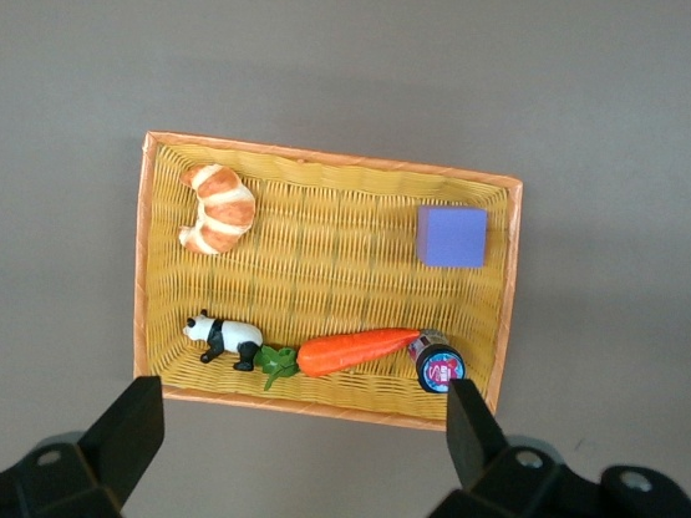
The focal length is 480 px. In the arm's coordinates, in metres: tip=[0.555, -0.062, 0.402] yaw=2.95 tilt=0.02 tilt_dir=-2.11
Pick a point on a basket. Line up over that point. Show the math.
Basket: pixel (324, 265)
Going straight down, the gripper lands at: (324, 254)
Error right in the picture: about 0.000 m
Error up in the picture: about -0.013 m
Picture right, in the arm's axes = (cos(yaw), sin(yaw)) = (cos(2.95), sin(2.95)) = (-0.982, 0.190)
Picture up, in the arm's axes = (-sin(yaw), cos(yaw)) = (-0.190, -0.982)
Move = error right * picture right + error up * picture up = 0.000 * (-0.982, 0.190) + (-0.013) * (-0.190, -0.982) = (0.002, 0.013) m
Target = tip + move = (0.555, -0.062) + (0.002, 0.013) = (0.557, -0.049) m
Distance to move = sqrt(0.002^2 + 0.013^2) = 0.013 m
Lined up before the move (within 0.02 m)? 0.013 < 0.02, so yes
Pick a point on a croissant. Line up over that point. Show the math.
Croissant: pixel (227, 207)
Going straight down, the gripper lands at: (324, 254)
Error right in the picture: about -0.101 m
Error up in the picture: about 0.059 m
Picture right, in the arm's axes = (cos(yaw), sin(yaw)) = (cos(2.95), sin(2.95)) = (-0.982, 0.190)
Picture up, in the arm's axes = (-sin(yaw), cos(yaw)) = (-0.190, -0.982)
Move = error right * picture right + error up * picture up = -0.101 * (-0.982, 0.190) + 0.059 * (-0.190, -0.982) = (0.088, -0.077) m
Target = tip + move = (0.555, -0.062) + (0.088, -0.077) = (0.643, -0.139) m
Distance to move = sqrt(0.088^2 + (-0.077)^2) = 0.117 m
Lined up before the move (within 0.02 m)? 0.117 >= 0.02, so no
